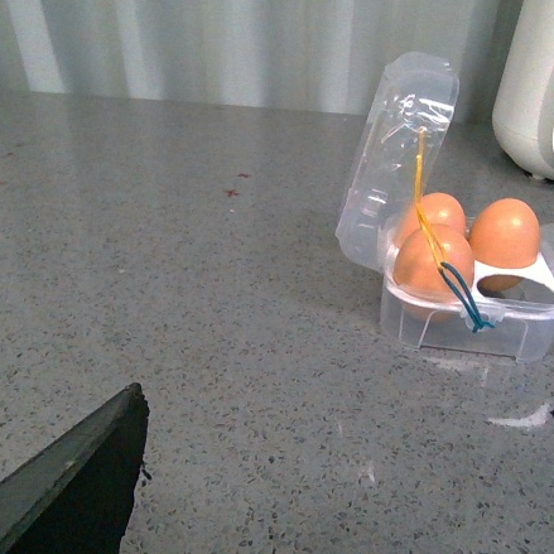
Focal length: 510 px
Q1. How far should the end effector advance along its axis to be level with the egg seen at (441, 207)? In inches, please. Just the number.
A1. 8.0

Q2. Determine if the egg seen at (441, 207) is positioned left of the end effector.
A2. No

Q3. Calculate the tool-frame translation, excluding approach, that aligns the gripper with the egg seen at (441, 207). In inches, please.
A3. right by 2.7, down by 1.3

